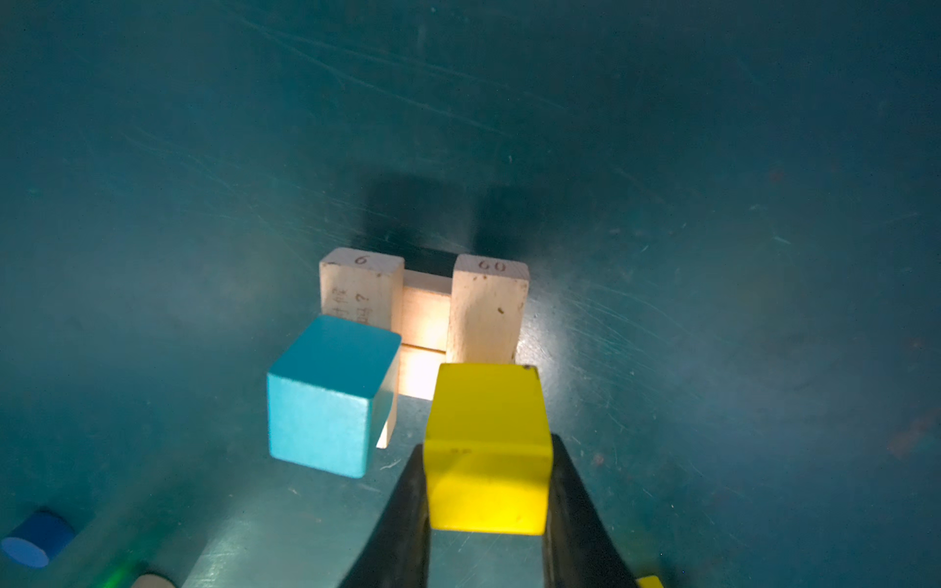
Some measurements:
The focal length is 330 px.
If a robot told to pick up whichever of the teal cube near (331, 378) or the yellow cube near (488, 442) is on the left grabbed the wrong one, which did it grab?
the yellow cube
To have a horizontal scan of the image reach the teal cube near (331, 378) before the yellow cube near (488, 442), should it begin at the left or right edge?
left
